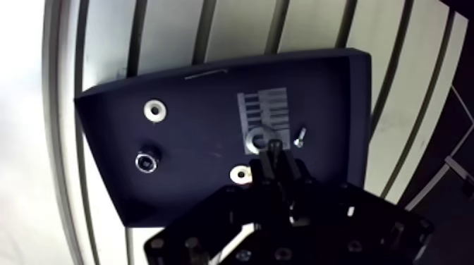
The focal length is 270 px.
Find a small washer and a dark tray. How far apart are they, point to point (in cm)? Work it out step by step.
Small washer: pixel (154, 108), depth ≈ 20.0 cm
Dark tray: pixel (323, 75), depth ≈ 18.4 cm
Difference across the image ≈ 12.7 cm
Depth difference = 20.0 − 18.4 = 1.6 cm
Distance = √(difference across the image² + depth difference²) = √(12.7² + 1.6²) = 12.8 cm
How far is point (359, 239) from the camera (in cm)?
8.2
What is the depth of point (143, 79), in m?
0.17
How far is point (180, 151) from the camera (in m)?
0.21
